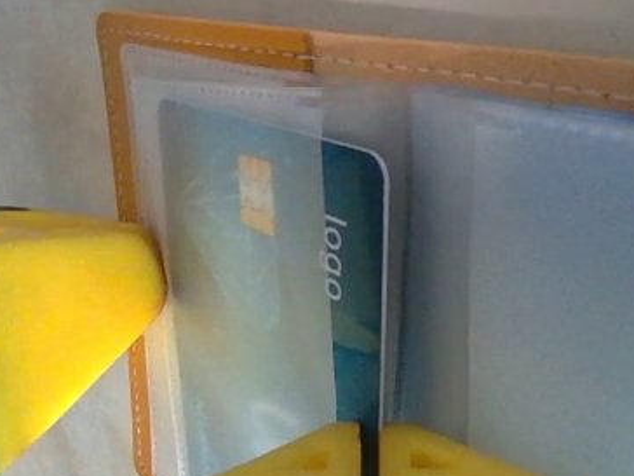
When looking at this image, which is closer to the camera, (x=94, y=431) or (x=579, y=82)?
(x=579, y=82)

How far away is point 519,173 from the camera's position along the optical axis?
79mm

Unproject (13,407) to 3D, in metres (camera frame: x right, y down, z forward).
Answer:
(-0.044, 0.024, 0.103)

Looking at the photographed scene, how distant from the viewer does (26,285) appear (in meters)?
0.106

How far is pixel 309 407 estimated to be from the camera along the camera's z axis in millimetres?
110

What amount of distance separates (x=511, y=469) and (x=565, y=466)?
0.047ft

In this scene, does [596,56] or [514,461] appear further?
[514,461]

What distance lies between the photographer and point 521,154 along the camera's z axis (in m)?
0.078

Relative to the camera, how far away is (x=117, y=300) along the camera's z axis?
12.0cm

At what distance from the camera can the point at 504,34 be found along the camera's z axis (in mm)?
76

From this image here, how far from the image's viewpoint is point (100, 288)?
4.58 inches

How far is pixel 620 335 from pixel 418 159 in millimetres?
33

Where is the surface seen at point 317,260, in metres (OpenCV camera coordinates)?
(0.000, 0.003, 0.098)

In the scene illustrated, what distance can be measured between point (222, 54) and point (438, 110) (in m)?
0.042

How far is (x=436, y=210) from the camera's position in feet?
0.293

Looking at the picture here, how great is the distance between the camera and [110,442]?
0.616 ft

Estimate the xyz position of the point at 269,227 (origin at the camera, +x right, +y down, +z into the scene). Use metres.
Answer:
(-0.007, -0.002, 0.106)

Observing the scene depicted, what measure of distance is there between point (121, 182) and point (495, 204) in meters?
0.087

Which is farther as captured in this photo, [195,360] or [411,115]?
[195,360]

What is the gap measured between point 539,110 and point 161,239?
81 millimetres

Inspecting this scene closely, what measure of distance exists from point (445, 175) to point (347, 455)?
3.6cm

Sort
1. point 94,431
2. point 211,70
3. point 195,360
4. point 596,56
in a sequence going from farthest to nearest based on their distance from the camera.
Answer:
1. point 94,431
2. point 195,360
3. point 211,70
4. point 596,56

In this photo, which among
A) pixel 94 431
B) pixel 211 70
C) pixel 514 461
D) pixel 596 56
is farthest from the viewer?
pixel 94 431
